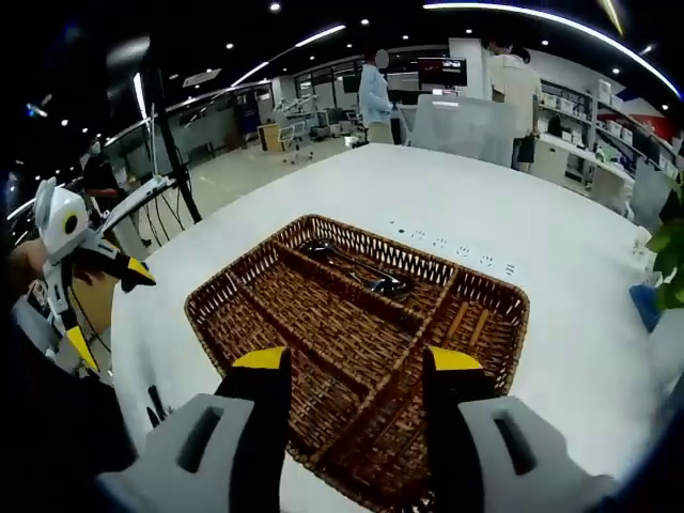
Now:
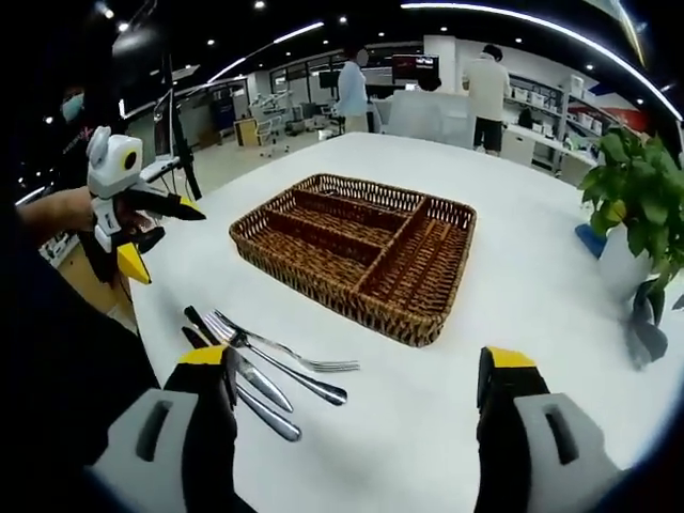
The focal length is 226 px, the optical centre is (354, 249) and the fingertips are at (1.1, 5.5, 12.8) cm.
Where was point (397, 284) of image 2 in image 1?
[389, 426]
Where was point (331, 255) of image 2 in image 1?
[306, 363]
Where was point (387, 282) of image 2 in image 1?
[376, 422]
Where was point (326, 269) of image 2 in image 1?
[295, 386]
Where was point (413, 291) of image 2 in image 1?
[411, 437]
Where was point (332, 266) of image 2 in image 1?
[304, 382]
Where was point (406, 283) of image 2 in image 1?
[404, 425]
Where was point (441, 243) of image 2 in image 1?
[472, 347]
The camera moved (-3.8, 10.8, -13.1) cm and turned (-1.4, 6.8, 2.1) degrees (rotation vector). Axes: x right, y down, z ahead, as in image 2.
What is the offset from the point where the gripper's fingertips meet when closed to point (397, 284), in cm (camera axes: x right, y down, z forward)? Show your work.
Same point in image 1: (389, 426)
Lens distortion: too large to triangulate
Depth by eye ≈ 29.2 cm
Right of the camera ≈ 5.6 cm
Down from the camera ≈ 4.7 cm
From the fingertips = (right, down, depth) - fingertips = (5.6, 4.7, 29.2) - (1.1, 5.5, 12.8) = (4.5, -0.8, 16.4) cm
If I closed now, would that point be between the fingertips? no
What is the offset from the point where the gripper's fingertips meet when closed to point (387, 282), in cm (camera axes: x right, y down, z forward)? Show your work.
Same point in image 1: (376, 422)
Lens distortion: too large to triangulate
Depth by eye ≈ 29.7 cm
Right of the camera ≈ 4.4 cm
Down from the camera ≈ 4.5 cm
From the fingertips = (right, down, depth) - fingertips = (4.4, 4.5, 29.7) - (1.1, 5.5, 12.8) = (3.3, -1.0, 16.9) cm
If I closed now, would that point be between the fingertips? no
